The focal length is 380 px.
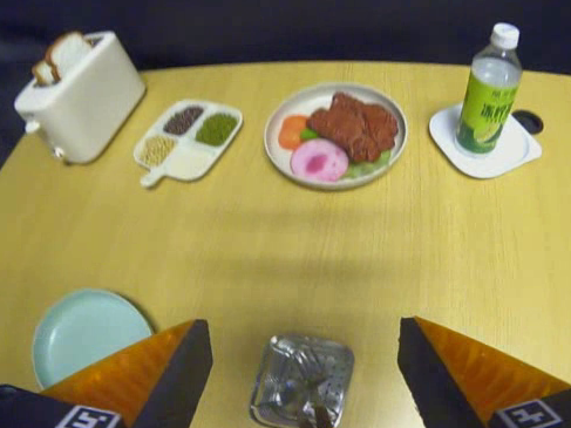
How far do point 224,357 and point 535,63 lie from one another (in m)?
0.82

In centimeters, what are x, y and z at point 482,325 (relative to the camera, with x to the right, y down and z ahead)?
(20.2, 13.8, 34.9)

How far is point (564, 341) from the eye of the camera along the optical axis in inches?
12.10

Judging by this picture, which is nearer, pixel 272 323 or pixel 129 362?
pixel 129 362

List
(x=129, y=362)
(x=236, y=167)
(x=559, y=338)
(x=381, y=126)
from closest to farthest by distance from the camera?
(x=129, y=362)
(x=559, y=338)
(x=381, y=126)
(x=236, y=167)

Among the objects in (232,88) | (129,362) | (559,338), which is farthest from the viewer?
(232,88)

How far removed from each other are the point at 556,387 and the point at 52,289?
0.58 meters

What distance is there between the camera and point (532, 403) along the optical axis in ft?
0.23

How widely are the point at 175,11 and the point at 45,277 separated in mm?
592

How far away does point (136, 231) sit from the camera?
0.51m

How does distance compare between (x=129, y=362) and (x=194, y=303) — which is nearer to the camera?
(x=129, y=362)

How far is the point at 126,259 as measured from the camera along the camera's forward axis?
48.6 cm

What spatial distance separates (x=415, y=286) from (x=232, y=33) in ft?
2.02

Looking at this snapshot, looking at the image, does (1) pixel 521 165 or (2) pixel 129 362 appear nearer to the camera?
(2) pixel 129 362

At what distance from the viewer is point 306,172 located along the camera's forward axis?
49.8cm

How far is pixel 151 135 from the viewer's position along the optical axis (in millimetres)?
606

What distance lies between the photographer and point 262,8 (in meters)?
0.61

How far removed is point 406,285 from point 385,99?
0.31 meters

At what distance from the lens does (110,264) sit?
0.49 metres

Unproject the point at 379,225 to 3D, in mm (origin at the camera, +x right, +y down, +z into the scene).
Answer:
(111, 17, 446)

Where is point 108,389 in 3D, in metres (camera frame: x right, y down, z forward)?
(-0.053, 0.061, 0.095)

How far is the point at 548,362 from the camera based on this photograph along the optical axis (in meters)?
0.30

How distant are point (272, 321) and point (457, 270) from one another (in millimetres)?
212
